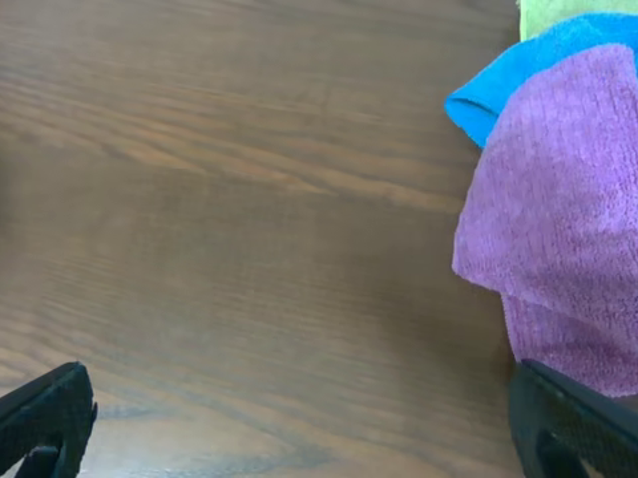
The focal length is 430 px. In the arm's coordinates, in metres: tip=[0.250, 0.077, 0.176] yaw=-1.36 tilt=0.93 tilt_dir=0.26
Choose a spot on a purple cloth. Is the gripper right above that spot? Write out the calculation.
Purple cloth: at (574, 252)
Going straight down, the gripper lands at: (313, 443)
Gap right in the picture ≈ 0.162 m
Gap up in the picture ≈ 0.103 m
Picture right, in the arm's axes = (cos(yaw), sin(yaw)) = (cos(-1.36), sin(-1.36)) = (0.209, -0.978)
Picture up, in the arm's axes = (-sin(yaw), cos(yaw)) = (0.978, 0.209)
Move = gap right × picture right + gap up × picture up = 0.162 × (0.209, -0.978) + 0.103 × (0.978, 0.209) = (0.135, -0.137) m
Target = tip + move = (0.250, 0.077) + (0.135, -0.137) = (0.385, -0.060) m
Distance to move = √(0.135² + (-0.137)²) = 0.192 m
Lined up (within 0.02 m)? 0.192 ≥ 0.02, so no
